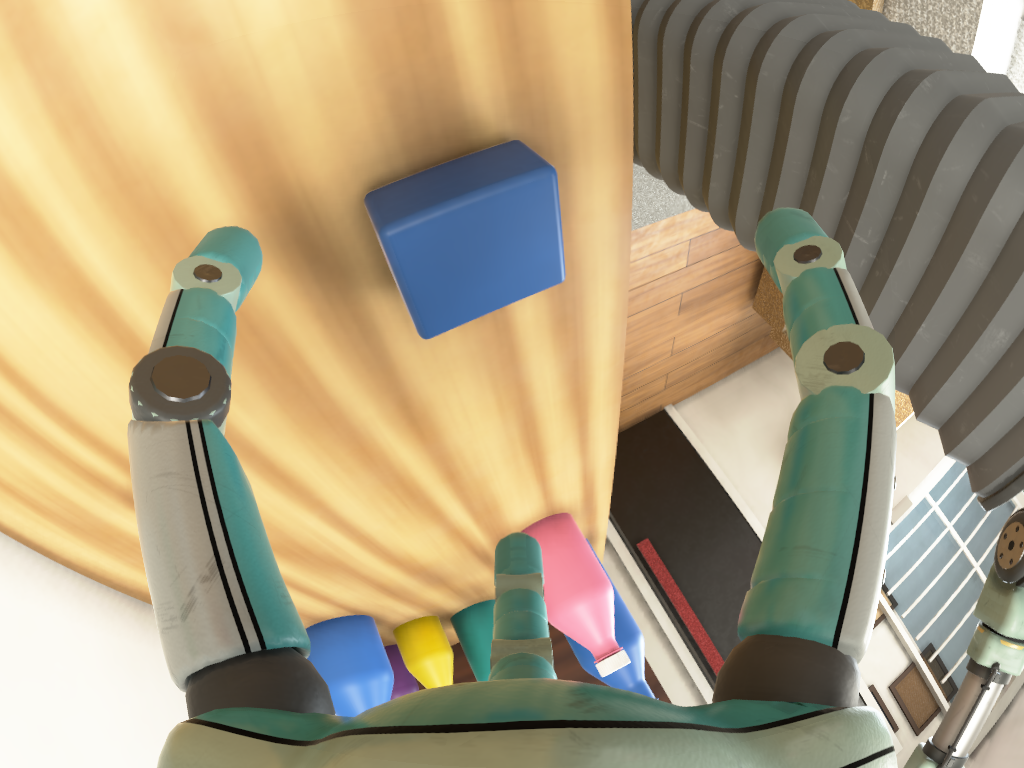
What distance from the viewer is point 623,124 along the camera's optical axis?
0.20 metres

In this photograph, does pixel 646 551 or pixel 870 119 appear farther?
pixel 646 551

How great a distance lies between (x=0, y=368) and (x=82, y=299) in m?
0.07

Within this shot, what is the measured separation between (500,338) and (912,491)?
8.474 feet

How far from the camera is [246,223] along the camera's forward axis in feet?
0.54

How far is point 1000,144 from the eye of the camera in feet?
0.64

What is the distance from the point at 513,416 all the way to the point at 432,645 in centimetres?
42.3

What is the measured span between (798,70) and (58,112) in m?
0.51

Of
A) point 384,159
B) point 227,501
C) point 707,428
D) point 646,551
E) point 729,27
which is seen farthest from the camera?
point 707,428

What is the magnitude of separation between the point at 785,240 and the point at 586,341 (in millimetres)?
219

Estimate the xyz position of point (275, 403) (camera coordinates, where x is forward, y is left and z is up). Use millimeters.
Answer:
(236, 124, -10)

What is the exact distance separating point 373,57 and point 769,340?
9.823 ft

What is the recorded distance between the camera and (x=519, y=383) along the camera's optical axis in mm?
316

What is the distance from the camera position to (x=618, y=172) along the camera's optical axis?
0.734ft

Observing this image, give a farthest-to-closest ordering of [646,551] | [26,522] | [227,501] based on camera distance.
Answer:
[646,551]
[26,522]
[227,501]

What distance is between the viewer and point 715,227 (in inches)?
66.94

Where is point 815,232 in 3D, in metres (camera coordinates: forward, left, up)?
(0.092, -0.069, 0.034)

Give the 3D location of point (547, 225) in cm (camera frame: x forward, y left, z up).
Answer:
(18.4, -1.4, 6.2)

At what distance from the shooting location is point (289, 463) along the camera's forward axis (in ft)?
0.90

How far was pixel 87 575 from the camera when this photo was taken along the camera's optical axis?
25.7 centimetres

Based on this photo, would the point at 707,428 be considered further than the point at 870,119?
Yes

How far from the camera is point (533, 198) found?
17.2cm

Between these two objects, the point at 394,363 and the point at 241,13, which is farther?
the point at 394,363
